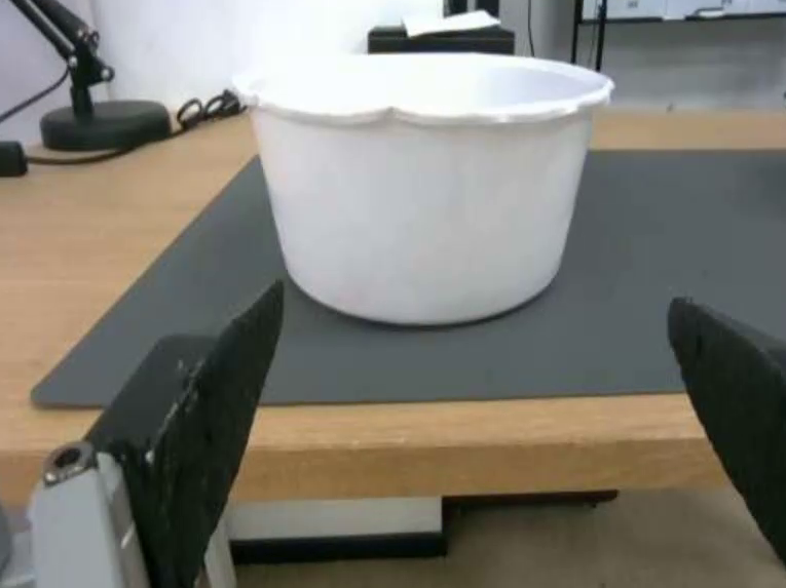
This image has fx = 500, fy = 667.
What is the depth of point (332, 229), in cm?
25.3
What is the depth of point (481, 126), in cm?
22.2
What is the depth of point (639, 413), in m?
0.227
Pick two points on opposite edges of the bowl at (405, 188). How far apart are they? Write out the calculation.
True span ≈ 17.2 cm
Edge pixels: (268, 188), (578, 190)
Apparent span = √((578 - 268)² + (190 - 188)²) = 310 px
